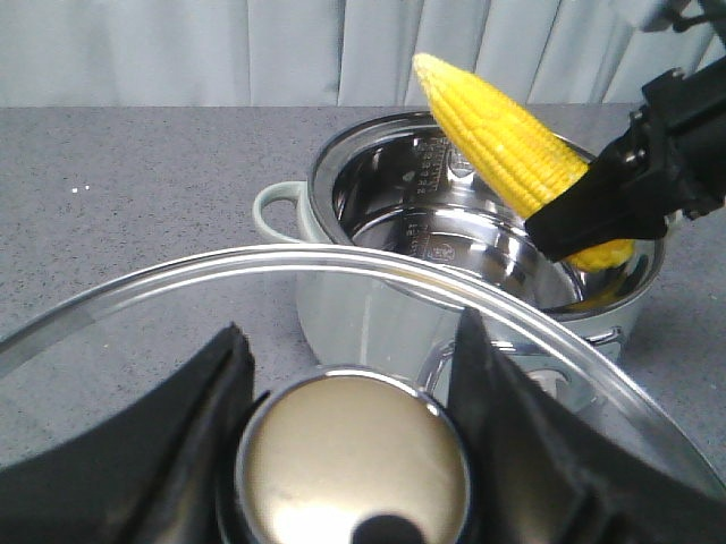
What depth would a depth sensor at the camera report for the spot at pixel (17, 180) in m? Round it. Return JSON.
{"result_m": 0.57}
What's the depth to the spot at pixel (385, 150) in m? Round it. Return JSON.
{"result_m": 0.45}
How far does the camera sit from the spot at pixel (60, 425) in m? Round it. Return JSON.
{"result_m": 0.37}
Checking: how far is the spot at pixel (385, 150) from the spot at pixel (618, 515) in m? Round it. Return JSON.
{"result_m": 0.40}
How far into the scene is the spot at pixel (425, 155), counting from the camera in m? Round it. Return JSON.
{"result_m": 0.47}
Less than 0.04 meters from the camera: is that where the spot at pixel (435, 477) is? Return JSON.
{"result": false}
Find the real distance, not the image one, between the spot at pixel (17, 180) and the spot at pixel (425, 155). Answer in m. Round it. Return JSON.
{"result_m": 0.41}
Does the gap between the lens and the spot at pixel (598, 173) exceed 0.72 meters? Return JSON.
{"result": false}
